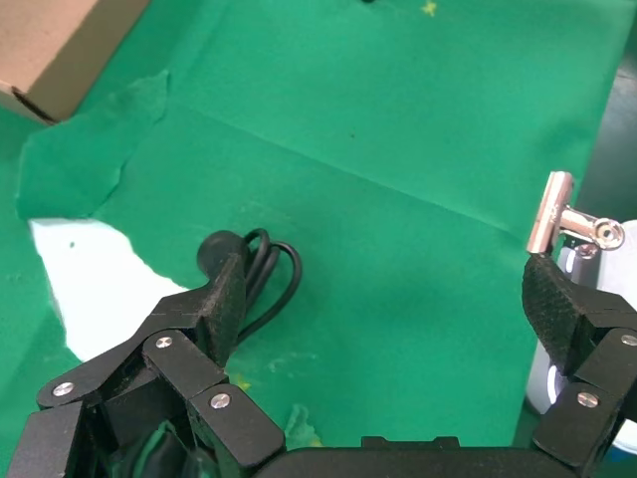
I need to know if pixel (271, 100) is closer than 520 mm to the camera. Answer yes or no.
yes
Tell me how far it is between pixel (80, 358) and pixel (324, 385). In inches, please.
about 6.8 in
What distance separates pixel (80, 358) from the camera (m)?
about 0.319 m
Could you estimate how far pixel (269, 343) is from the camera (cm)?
about 32.1 cm
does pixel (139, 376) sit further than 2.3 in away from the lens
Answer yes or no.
yes
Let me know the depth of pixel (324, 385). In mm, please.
about 314 mm
